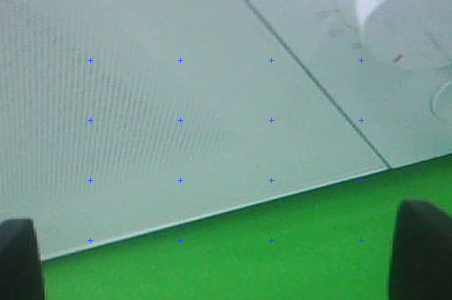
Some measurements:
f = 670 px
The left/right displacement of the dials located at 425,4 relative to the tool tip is 0.064 m right.
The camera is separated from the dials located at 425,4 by 0.188 m.
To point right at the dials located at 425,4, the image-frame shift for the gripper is up.
